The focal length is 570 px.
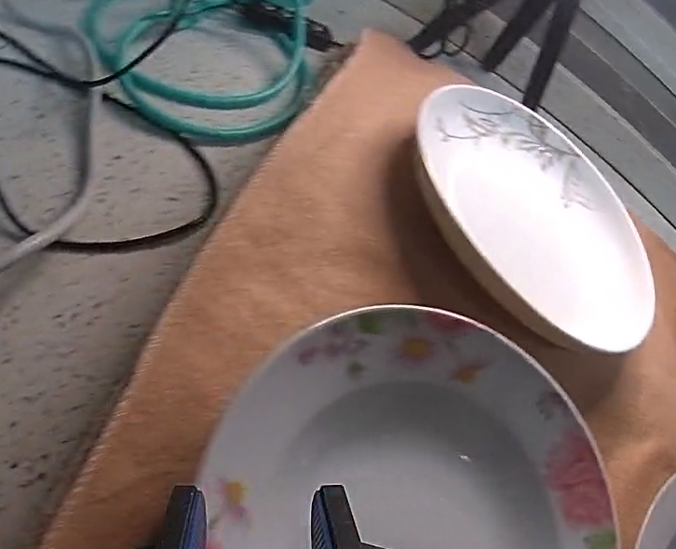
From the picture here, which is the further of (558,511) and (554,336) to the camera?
(554,336)

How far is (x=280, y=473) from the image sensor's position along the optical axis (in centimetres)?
17.1

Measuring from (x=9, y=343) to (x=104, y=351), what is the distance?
0.128ft

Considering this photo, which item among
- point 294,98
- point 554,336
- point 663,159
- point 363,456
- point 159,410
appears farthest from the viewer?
point 663,159

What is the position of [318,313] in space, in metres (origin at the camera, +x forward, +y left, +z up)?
(0.232, 0.008, -0.016)

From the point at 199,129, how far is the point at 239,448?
19.0 centimetres

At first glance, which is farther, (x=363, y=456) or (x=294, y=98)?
(x=294, y=98)

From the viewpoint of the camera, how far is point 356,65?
1.076 feet

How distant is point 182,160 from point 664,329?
13.35 inches

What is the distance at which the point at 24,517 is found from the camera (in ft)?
0.54

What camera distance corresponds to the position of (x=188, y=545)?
9.0 centimetres

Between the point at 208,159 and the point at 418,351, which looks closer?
the point at 418,351

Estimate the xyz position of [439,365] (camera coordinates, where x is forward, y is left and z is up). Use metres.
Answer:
(0.213, -0.039, -0.034)

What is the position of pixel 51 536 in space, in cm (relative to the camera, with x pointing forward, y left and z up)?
(13.8, 8.2, -7.5)

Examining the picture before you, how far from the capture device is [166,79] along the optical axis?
315 mm

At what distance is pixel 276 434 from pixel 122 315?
0.09 metres

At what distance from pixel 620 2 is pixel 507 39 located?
0.21m

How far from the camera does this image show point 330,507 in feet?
0.35

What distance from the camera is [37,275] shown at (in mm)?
216

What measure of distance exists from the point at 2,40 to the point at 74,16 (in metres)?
0.05

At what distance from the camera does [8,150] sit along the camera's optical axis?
0.793ft

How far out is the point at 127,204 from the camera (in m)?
0.26

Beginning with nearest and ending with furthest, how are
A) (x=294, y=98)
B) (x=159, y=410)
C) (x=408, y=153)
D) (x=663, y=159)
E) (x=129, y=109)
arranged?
1. (x=159, y=410)
2. (x=129, y=109)
3. (x=408, y=153)
4. (x=294, y=98)
5. (x=663, y=159)
